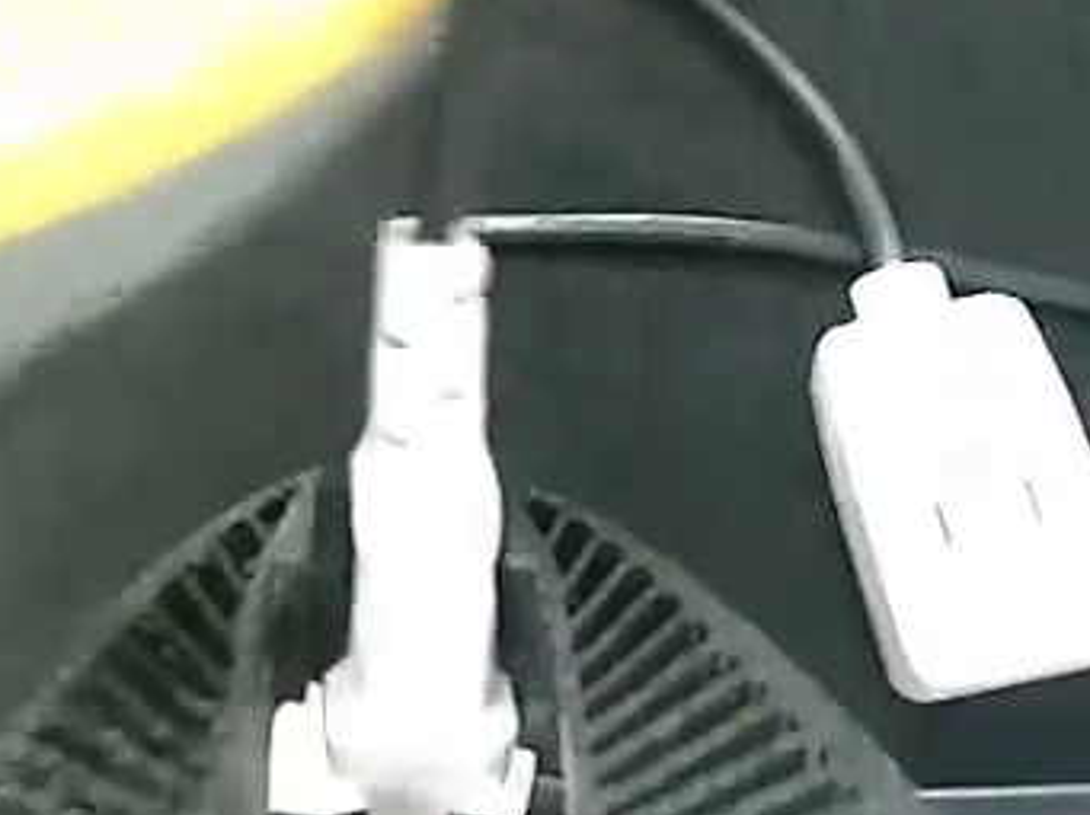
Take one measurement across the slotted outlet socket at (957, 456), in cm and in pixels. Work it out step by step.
Physical size ≈ 5.7 cm
Endpoints: (906, 262), (1018, 682)
Size in pixels = √((1018 − 906)² + (682 − 262)²) = 435 px
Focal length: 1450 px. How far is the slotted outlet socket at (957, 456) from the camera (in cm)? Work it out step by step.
Distance from the camera = focal length × physical size ÷ size in pixels = 1450 × 5.7 ÷ 435 = 19.0 cm
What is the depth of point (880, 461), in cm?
18.7
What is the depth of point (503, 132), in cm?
22.3
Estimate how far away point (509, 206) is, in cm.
22.0
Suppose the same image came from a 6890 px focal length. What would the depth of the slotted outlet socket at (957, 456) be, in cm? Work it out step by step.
Distance from the camera = focal length × physical size ÷ size in pixels = 6890 × 5.7 ÷ 435 = 90.3 cm
